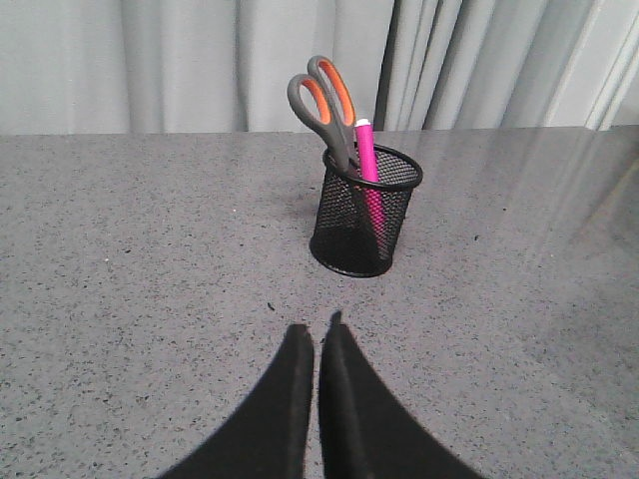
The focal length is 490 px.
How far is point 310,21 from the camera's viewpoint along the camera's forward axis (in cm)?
61.9

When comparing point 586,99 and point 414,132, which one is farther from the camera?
point 586,99

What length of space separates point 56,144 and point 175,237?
0.213 m

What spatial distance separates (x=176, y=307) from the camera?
369 millimetres

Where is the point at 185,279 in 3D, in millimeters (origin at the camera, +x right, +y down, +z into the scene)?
(-108, 49, 397)

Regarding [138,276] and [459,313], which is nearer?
[138,276]

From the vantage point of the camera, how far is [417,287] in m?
0.444

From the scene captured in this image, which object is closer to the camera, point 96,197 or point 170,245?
point 170,245

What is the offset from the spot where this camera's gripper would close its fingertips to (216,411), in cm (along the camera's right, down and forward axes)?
(-6.3, 8.4, 18.5)

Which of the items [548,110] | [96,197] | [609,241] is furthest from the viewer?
[548,110]

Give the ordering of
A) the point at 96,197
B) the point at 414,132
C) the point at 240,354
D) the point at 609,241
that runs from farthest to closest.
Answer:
1. the point at 414,132
2. the point at 609,241
3. the point at 96,197
4. the point at 240,354

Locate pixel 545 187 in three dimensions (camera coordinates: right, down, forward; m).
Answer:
(0.319, -0.046, 0.701)

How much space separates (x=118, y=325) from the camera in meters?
0.345

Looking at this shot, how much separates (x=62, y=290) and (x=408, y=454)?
1.180 ft

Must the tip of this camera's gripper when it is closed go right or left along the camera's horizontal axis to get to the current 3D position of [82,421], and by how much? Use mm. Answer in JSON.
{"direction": "left", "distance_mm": 134}

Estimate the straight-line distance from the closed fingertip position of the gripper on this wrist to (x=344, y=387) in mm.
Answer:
33

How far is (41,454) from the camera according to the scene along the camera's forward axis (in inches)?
10.26

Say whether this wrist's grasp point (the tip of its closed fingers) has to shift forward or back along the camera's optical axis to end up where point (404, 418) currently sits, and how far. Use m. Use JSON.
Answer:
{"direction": "back", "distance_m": 0.041}

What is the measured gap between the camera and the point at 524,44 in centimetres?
84.0

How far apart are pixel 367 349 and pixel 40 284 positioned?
246 mm

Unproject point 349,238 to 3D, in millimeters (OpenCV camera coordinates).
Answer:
(26, 16, 429)

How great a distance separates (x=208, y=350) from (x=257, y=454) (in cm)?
29.0

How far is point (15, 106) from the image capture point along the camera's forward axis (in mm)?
541

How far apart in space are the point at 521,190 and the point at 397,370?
16.47 inches

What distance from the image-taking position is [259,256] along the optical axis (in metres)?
0.439

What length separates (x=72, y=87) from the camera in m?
0.538
